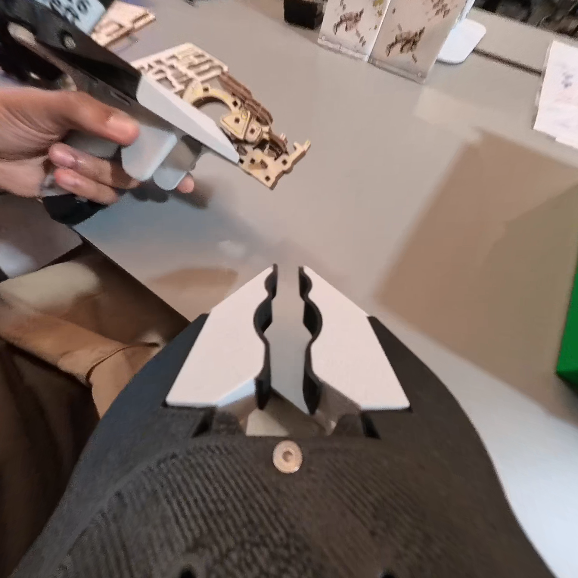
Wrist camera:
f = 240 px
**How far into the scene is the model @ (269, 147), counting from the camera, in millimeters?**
It's about 161 mm away.

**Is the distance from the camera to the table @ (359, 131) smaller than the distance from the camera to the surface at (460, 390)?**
no

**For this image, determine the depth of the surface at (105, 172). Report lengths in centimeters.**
About 18.1 cm.

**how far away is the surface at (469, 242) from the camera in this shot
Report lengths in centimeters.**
Somewhere near 22.6 cm.

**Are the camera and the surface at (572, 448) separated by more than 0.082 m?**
yes

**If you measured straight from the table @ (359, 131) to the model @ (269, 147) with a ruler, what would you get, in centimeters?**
~18.6 cm

